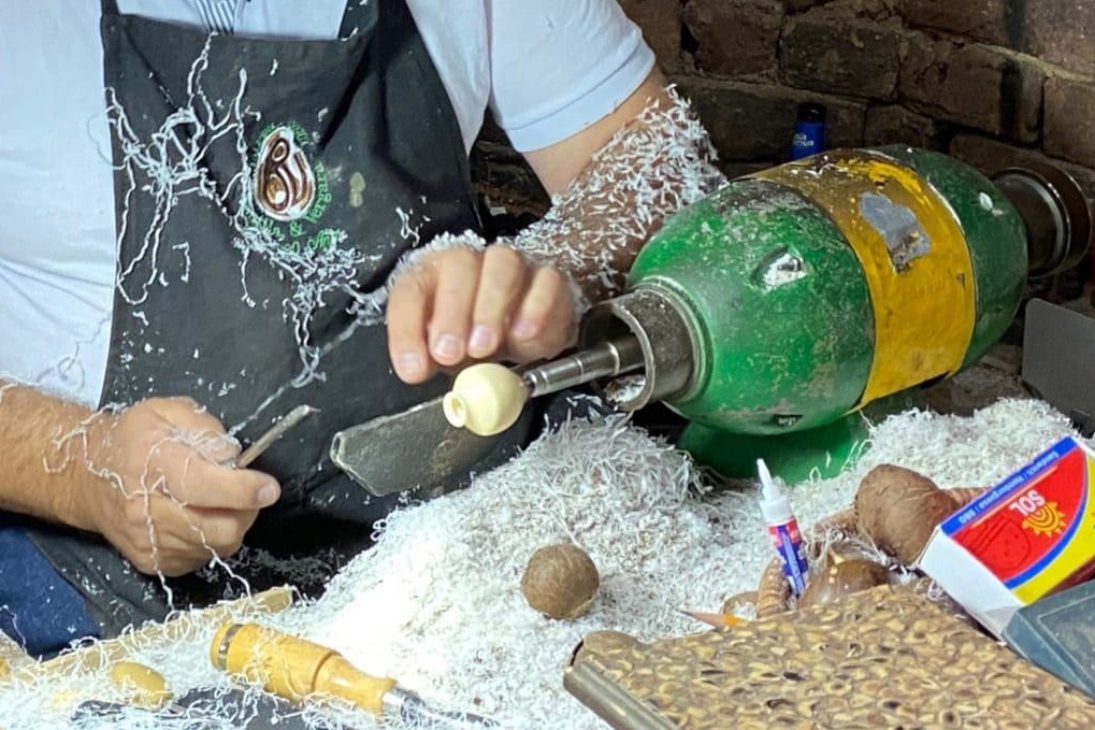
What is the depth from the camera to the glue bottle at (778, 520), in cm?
100.1
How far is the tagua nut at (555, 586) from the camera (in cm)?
104.0
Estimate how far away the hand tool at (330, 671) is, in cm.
97.6
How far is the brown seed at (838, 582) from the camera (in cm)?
96.3
